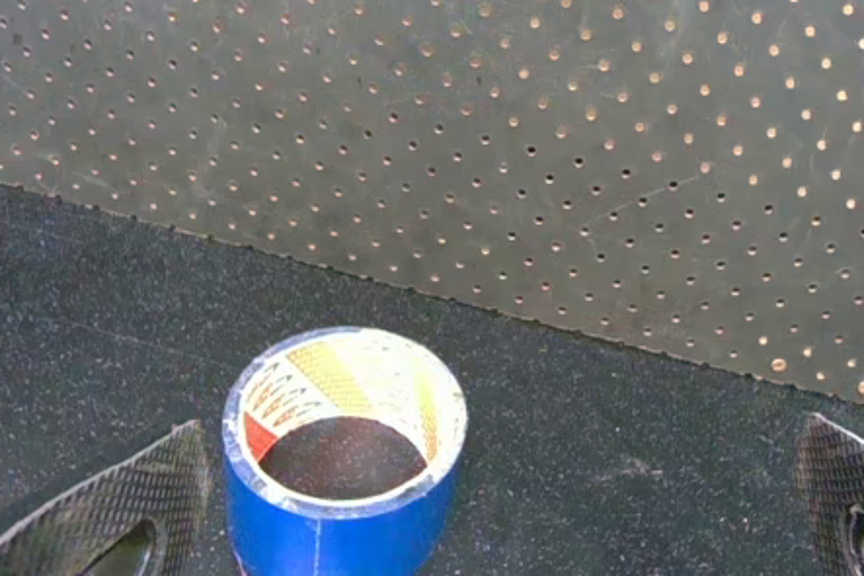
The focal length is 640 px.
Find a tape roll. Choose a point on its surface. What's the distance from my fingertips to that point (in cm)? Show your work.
Where the fingertips would meet: pixel (505, 427), depth: about 9.9 cm
Tape roll: pixel (332, 528), depth: about 19.6 cm
Ahead = object depth - fingertip depth = 19.6 - 9.9 = 9.7 cm
Right of the fingertips: about -5.3 cm
Down from the fingertips: about 6.1 cm
Total distance = sqrt(ahead^2 + right^2 + down^2) = sqrt(9.7^2 + (-5.3)^2 + 6.1^2) = 12.6 cm
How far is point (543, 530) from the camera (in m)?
0.264
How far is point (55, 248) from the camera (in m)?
0.359
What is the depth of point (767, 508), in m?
0.293
